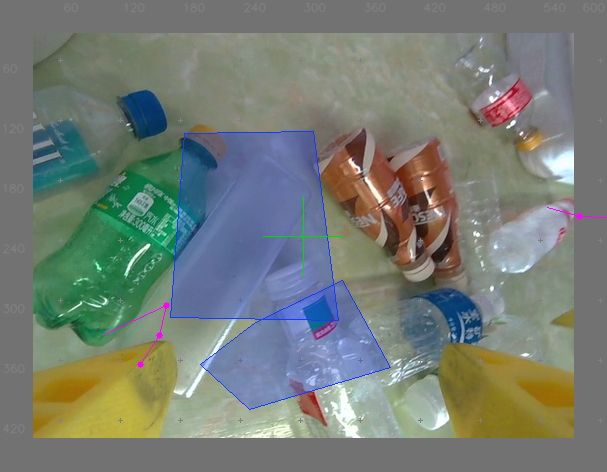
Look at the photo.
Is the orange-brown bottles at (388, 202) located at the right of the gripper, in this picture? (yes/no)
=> yes
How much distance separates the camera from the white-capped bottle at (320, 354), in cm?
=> 25.2 centimeters
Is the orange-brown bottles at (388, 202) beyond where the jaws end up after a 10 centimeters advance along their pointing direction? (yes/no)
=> yes
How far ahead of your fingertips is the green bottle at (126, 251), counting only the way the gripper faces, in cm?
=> 9.7 centimeters
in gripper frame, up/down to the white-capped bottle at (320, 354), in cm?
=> down: 13.0 centimeters
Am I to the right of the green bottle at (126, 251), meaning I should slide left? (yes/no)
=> yes
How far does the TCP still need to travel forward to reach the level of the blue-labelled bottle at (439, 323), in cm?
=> 15.6 centimeters
